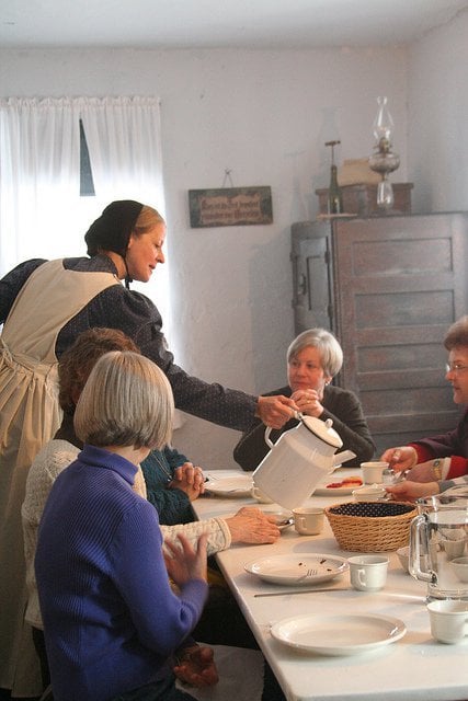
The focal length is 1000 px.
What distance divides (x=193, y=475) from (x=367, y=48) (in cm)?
327

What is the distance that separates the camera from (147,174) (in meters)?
5.11

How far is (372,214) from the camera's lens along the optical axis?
183 inches

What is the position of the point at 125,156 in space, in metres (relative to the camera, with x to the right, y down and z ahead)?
(-0.55, -0.99, 5.08)

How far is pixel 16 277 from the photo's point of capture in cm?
291

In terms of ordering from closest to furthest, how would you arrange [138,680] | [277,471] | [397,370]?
[138,680] → [277,471] → [397,370]

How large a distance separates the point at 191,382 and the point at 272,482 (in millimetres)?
610

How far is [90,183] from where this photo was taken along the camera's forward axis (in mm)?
5094

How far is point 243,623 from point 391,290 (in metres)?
2.32

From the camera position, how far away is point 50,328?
2713 millimetres

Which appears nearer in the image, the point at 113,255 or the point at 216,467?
the point at 113,255

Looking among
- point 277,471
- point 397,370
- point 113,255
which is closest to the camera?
point 277,471

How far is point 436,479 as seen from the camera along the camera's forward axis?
271cm

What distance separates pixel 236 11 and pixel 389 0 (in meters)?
0.69

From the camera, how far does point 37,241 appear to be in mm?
5035

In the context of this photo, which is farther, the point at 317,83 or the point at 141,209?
the point at 317,83

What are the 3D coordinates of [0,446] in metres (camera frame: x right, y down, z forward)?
(-0.64, 0.26, 2.72)

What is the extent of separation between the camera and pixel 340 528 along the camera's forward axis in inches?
83.0

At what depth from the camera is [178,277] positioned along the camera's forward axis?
17.1 feet

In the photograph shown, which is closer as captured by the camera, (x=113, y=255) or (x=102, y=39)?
(x=113, y=255)

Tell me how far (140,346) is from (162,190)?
96.5 inches

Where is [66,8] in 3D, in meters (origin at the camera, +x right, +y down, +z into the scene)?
(-0.73, -1.49, 4.33)

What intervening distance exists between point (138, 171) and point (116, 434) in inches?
141
